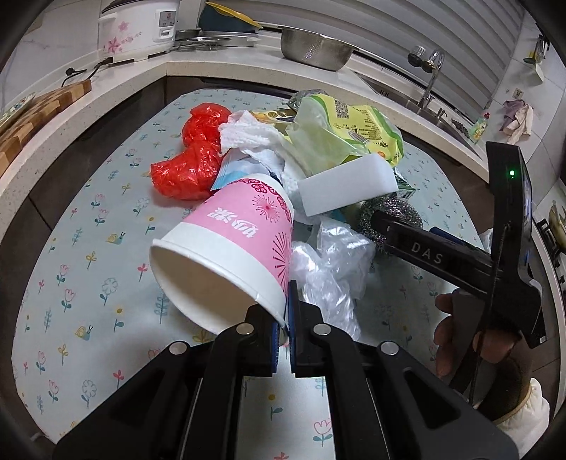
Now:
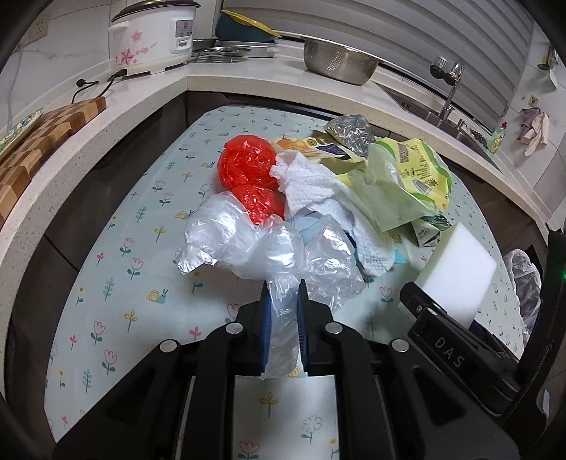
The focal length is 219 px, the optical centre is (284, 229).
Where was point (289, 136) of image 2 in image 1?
[254, 111]
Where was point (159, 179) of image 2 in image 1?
[132, 148]
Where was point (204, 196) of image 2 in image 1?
[168, 159]
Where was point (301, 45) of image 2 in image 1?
[280, 35]
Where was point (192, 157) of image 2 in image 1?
[164, 130]
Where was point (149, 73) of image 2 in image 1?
[133, 60]
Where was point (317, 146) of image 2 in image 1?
[278, 117]
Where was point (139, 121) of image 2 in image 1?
[120, 101]
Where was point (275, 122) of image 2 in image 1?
[245, 101]
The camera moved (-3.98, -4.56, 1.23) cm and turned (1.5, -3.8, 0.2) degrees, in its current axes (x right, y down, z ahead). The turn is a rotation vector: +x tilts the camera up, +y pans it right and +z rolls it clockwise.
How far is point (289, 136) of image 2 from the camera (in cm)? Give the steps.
In image 1: (254, 111)
Lens distortion: too large to triangulate
Estimated depth ≈ 37.1 cm
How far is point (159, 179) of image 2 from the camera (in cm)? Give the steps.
In image 1: (132, 148)
Lens distortion: too large to triangulate
Estimated depth ≈ 25.6 cm
